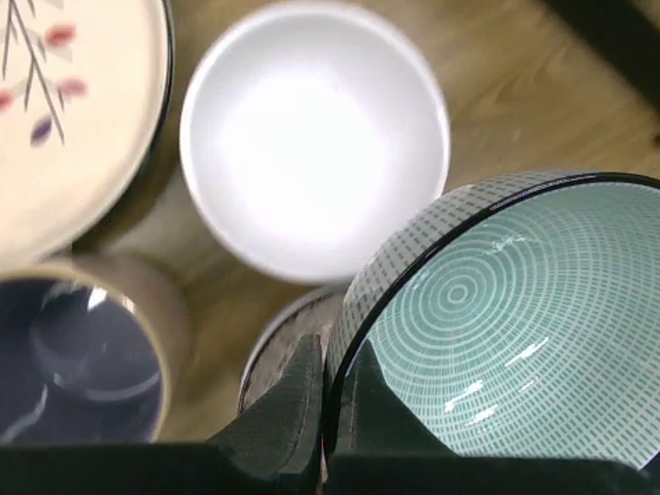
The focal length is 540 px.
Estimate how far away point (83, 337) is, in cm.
28.7
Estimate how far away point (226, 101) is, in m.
0.237
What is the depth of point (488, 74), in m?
0.331
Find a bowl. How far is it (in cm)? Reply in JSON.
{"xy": [315, 135], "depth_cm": 26.6}
